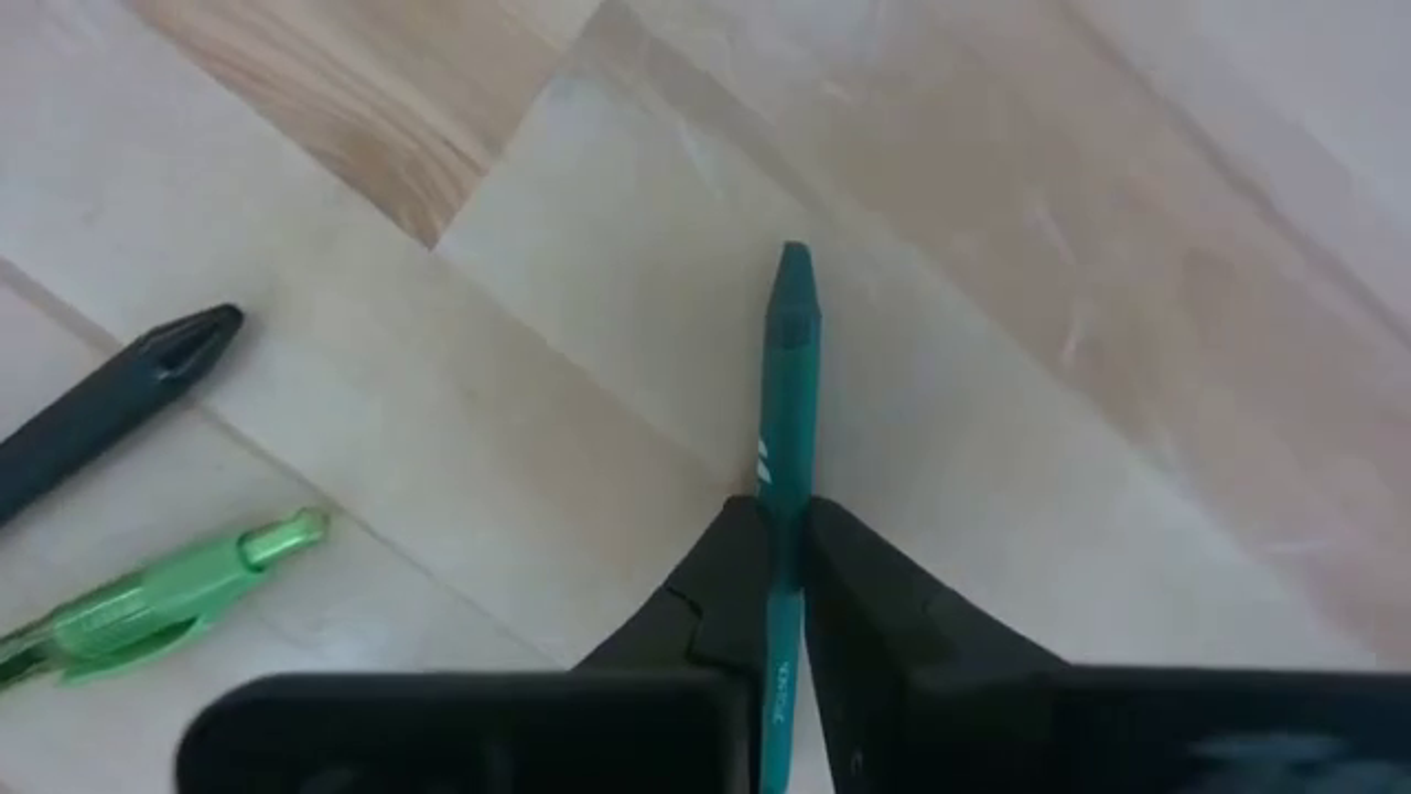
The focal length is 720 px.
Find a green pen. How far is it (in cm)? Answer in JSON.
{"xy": [124, 625], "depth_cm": 10.7}
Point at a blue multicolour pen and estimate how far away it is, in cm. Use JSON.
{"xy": [796, 318], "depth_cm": 9.4}
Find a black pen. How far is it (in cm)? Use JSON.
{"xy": [164, 362], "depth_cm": 9.7}
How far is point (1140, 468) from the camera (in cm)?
10.2
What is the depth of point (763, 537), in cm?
9.0
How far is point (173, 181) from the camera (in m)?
0.095
